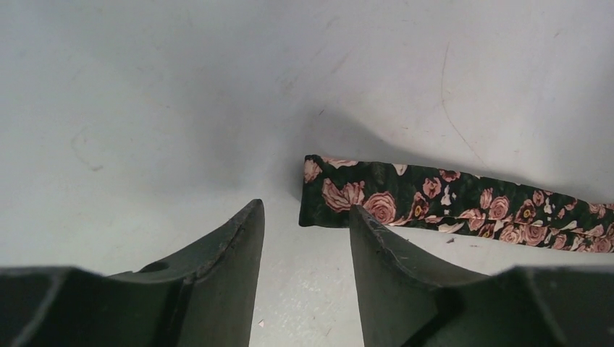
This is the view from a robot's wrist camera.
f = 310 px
The segment joining the surface at <263, 91> and the worktop seen at <181, 108> has a length of four centimetres.
Looking through the camera, the surface at <244, 254> is about ten centimetres away.
The camera sees the surface at <320, 280> at a depth of twenty centimetres.
The photo places the worktop seen at <181, 108> at a depth of fourteen centimetres.
Between the surface at <381, 306> and the surface at <263, 91>, the one lying at greater depth is the surface at <263, 91>.
The Euclidean distance from the surface at <381, 306> to the surface at <234, 118> measures eleven centimetres.
Between the surface at <24, 32> and the surface at <298, 236>, the one lying at greater depth is the surface at <298, 236>.
The photo places the surface at <234, 118> at a depth of fifteen centimetres.
